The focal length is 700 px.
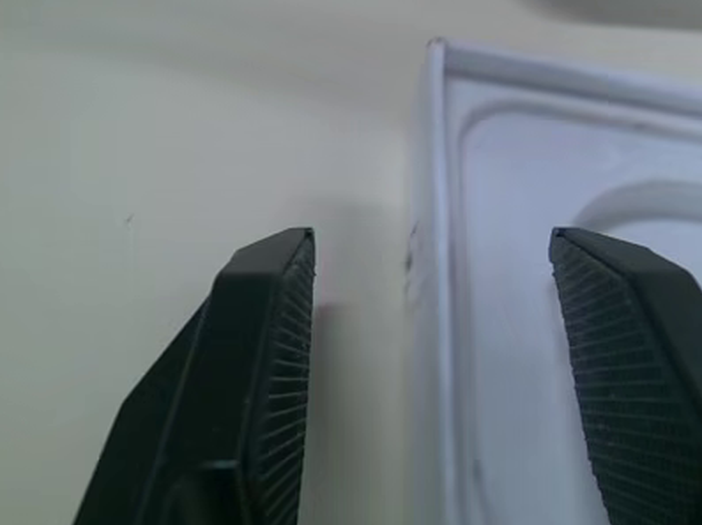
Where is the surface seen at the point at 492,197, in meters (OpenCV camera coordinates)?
(0.024, -0.011, 0.115)

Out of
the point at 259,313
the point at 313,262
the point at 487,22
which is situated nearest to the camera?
the point at 259,313

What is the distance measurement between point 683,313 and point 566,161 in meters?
0.054

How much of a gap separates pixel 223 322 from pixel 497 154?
65mm

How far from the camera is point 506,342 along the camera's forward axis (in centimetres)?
10.6

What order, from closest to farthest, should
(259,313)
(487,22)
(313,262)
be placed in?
1. (259,313)
2. (313,262)
3. (487,22)

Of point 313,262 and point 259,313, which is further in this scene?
point 313,262

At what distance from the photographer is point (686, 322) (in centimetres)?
6.8

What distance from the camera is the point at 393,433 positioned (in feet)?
0.326

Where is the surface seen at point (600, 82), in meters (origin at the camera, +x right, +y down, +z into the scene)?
(0.044, -0.032, 0.120)

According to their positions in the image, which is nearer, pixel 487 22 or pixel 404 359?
pixel 404 359

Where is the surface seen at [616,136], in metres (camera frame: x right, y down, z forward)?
(0.047, -0.022, 0.121)

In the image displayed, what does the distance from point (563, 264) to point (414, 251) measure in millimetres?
27

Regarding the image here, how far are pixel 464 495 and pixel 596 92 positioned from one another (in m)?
0.073

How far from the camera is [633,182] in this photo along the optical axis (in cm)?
11.8

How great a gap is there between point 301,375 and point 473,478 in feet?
0.096

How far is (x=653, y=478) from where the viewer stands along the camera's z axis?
0.068 metres

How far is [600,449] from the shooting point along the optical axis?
8.0 cm

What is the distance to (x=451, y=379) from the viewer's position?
0.098 metres

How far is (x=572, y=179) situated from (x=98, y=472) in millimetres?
87

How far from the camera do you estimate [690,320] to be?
69 mm

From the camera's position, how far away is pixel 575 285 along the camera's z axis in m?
0.088
